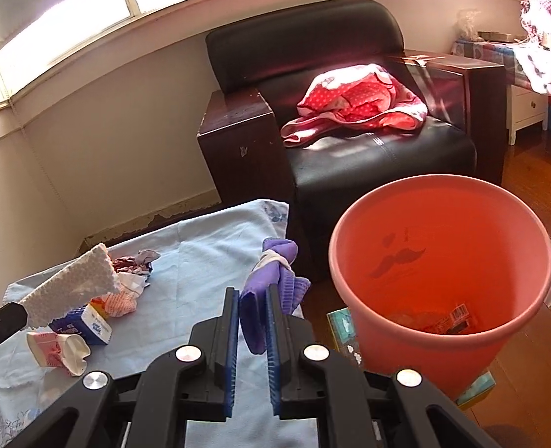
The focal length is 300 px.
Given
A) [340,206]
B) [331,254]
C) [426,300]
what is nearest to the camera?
[331,254]

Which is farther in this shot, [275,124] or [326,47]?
[326,47]

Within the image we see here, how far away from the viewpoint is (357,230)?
0.328m

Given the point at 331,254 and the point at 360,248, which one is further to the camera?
the point at 360,248

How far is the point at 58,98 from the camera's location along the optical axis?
3.397 ft

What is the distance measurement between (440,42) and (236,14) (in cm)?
112.4

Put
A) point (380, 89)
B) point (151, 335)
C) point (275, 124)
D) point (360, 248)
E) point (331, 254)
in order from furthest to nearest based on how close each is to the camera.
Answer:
point (380, 89), point (275, 124), point (360, 248), point (151, 335), point (331, 254)

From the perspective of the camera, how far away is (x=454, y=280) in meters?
0.362

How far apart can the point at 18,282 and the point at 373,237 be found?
0.626 meters

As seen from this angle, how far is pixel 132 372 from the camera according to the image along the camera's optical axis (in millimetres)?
261

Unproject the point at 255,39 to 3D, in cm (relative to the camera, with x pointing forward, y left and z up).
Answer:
(99.9, 6.4, 70.0)

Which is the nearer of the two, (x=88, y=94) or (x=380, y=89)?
(x=380, y=89)

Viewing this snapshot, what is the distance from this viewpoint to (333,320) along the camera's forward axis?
485mm

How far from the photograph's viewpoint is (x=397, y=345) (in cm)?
20.1

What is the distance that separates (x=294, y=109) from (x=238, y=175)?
44.9 centimetres

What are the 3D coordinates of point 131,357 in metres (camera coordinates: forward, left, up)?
(0.277, 0.151, -0.145)

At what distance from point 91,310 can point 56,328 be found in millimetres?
60

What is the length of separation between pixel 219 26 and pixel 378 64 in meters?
0.664

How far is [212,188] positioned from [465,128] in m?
1.168

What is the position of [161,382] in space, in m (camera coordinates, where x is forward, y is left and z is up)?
(0.066, 0.028, -0.041)

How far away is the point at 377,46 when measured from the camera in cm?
102.5

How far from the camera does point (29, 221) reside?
1.042 m

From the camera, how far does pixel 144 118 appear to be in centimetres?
122.0
